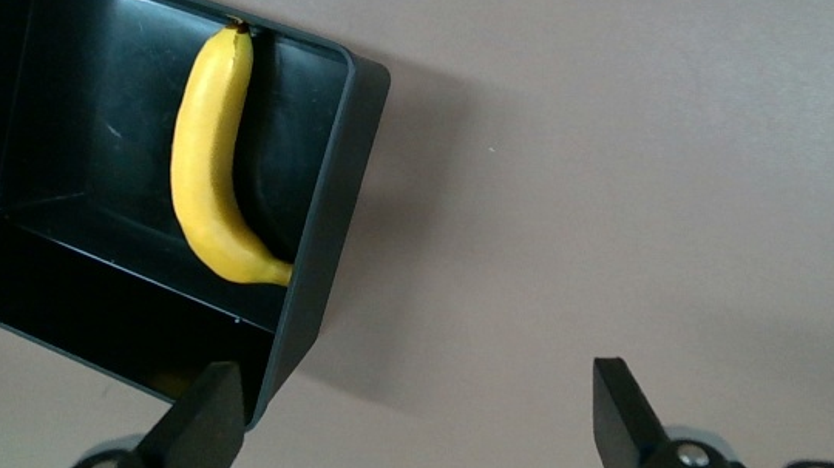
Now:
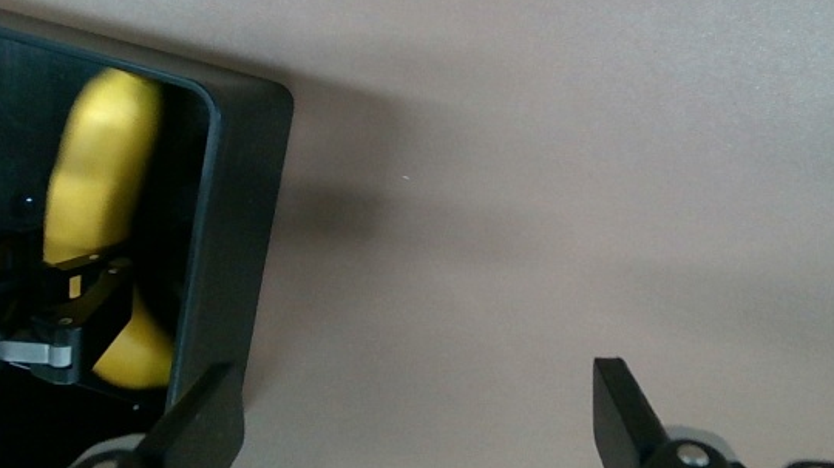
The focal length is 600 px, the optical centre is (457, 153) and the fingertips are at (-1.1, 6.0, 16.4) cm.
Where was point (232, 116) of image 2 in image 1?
[362, 78]
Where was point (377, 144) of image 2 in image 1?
[457, 121]
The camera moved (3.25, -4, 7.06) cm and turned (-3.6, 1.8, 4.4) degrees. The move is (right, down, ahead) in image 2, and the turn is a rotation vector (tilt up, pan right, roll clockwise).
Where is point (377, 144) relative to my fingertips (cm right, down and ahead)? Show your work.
In image 1: (457, 121)
Lens distortion: small
Without the rotation = (457, 121) rotated by (3.6, -1.8, -4.4) degrees = (434, 84)
Parallax in y = 84 - 144 = -60 px
Pixels from centre = 84 - 153 = -69 px
Depth = (focal length * move down - pixels from centre * move ahead) / parallax = (600 * (-4) - (-69) * 7.06) / (-60) = (-2400 - (-487.14)) / (-60) = -1912.86 / (-60) = 31.9 cm
Right of the camera = (x - centre x) * depth / focal length = (377 - 457) * 31.9 / 600 = -4.3 cm
Down from the camera = (y - centre y) * depth / focal length = (144 - 153) * 31.9 / 600 = -0.5 cm
Offset = (right, down, depth) - fingertips = (-4.3, -0.5, 31.9) - (-1.1, 6.0, 16.4) = (-3.2, -6.5, 15.5) cm
Between the fingers? no
